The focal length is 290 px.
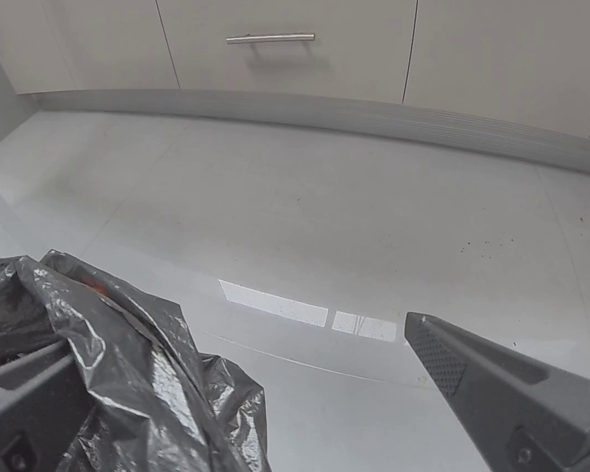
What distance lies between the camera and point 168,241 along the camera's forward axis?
441 millimetres

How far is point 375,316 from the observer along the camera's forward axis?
36.4 centimetres

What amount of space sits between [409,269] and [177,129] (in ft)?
1.978

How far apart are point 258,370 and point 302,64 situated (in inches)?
18.34

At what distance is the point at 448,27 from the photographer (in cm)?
32.5

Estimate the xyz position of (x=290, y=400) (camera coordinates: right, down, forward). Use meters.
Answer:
(-0.001, 0.186, 0.311)

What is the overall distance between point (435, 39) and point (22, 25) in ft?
3.327

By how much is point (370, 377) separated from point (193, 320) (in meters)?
0.229

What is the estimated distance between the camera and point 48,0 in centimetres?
36.8

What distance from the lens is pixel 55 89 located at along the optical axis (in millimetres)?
613

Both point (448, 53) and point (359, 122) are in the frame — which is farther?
point (359, 122)

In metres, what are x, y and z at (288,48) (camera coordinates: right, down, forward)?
(-0.005, -0.312, 0.414)

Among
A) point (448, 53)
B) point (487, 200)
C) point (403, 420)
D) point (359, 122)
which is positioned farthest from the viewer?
point (359, 122)

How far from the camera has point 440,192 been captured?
0.483 m

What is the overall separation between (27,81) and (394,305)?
3.886ft

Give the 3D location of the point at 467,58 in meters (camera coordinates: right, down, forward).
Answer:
(0.278, -0.257, 0.353)

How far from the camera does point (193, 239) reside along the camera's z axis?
1.453ft

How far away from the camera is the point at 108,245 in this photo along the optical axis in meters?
0.434

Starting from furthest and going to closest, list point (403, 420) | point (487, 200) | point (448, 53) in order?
point (487, 200) → point (448, 53) → point (403, 420)

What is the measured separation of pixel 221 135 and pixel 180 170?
13.8 centimetres

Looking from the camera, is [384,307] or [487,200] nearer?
[384,307]

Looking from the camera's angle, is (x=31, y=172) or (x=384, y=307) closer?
(x=384, y=307)

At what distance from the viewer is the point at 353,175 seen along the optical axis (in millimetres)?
517
